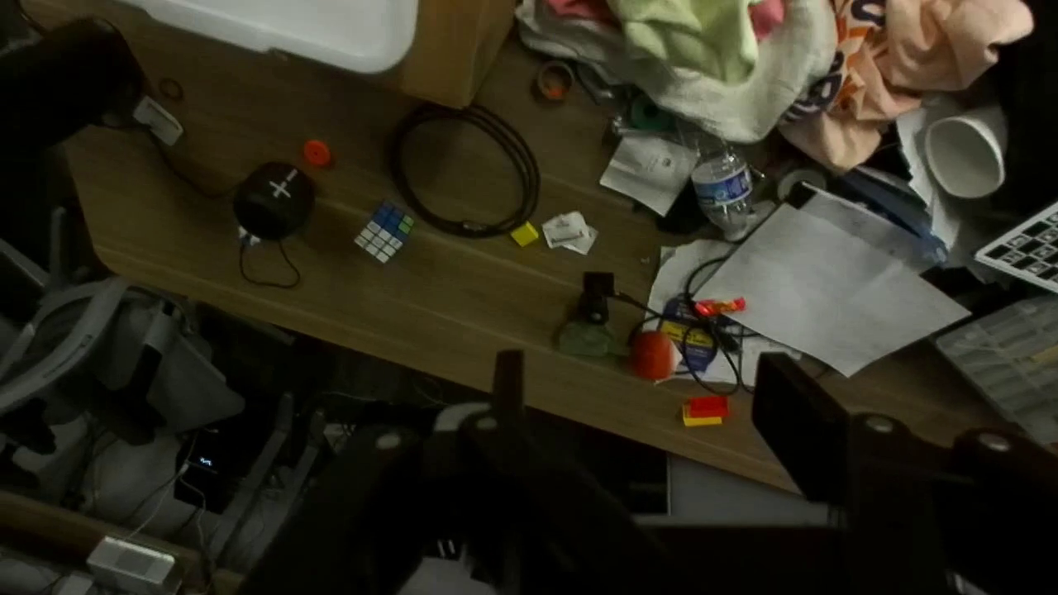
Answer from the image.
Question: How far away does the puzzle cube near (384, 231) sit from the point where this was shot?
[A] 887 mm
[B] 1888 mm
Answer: A

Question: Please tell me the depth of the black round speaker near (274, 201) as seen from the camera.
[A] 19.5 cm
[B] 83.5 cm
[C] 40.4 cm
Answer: B

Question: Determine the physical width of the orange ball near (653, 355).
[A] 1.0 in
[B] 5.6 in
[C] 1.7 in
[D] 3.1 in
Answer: D

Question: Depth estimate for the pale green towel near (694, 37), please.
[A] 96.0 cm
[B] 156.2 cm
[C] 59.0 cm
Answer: C

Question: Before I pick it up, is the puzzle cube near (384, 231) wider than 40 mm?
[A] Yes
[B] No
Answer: A

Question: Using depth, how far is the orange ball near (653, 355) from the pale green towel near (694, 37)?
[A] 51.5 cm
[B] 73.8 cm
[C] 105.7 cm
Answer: A

